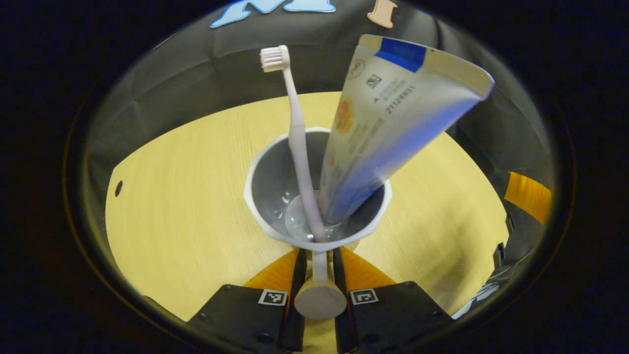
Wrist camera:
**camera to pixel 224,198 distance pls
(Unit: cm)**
The camera is 21.1 cm from pixel 224,198.

